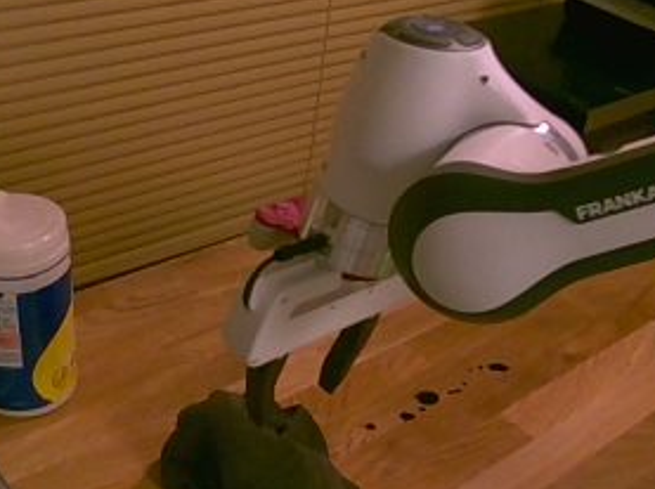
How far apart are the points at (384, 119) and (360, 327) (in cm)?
23.2
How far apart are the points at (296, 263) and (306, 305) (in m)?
0.039
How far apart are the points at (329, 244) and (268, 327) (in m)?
0.074
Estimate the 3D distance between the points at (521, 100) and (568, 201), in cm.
12.4
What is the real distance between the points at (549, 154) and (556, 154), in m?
0.009
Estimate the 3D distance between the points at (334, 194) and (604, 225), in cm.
20.4
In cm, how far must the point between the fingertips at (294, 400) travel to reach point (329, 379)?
4.1
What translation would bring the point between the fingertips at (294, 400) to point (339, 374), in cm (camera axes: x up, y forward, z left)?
2.2, 0.9, -4.0
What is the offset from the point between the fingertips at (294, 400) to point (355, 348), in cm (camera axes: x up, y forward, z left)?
4.6, -0.9, -5.3
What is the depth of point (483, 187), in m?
0.530
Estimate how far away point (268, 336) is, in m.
0.679
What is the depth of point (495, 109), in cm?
60.7
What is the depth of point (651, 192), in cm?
49.6
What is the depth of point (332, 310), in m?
0.720
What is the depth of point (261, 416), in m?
0.777
